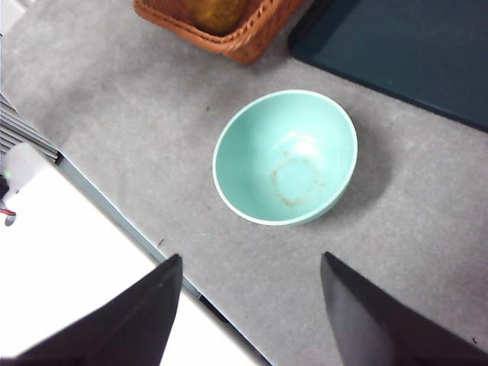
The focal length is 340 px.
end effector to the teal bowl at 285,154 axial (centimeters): 21.7
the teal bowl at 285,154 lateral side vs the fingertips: right
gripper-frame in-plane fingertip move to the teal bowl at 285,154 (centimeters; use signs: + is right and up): 3.4, -2.4
